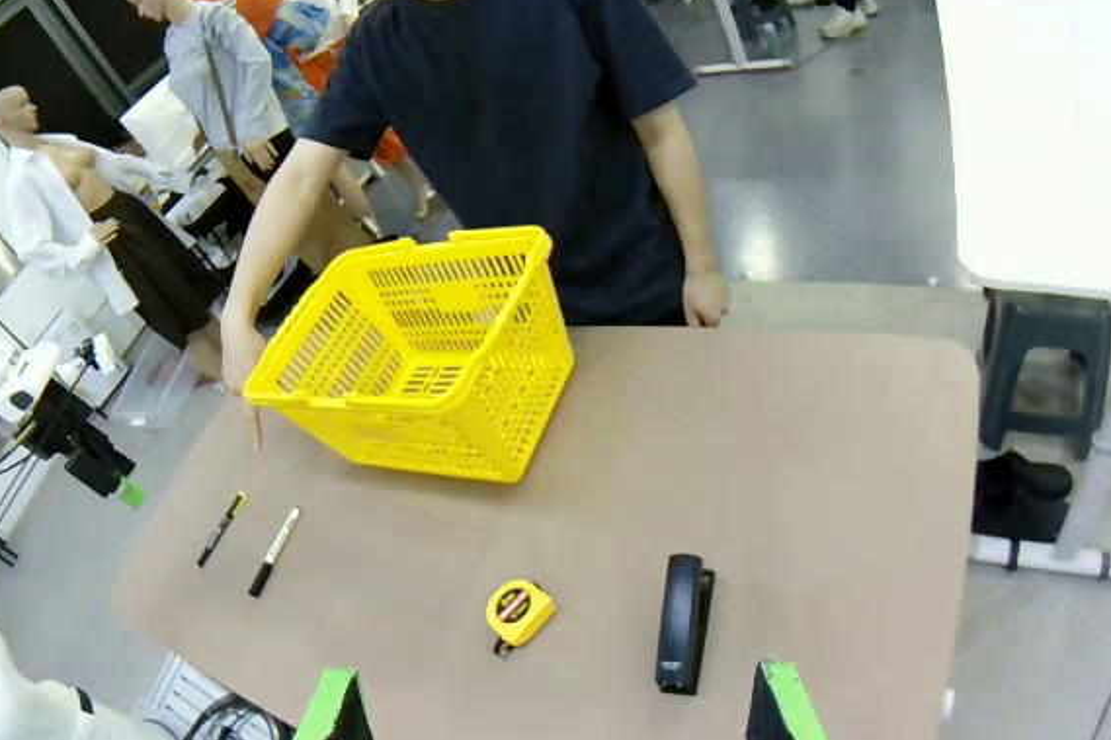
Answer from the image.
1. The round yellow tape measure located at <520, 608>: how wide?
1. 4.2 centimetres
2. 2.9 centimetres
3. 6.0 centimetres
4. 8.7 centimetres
3
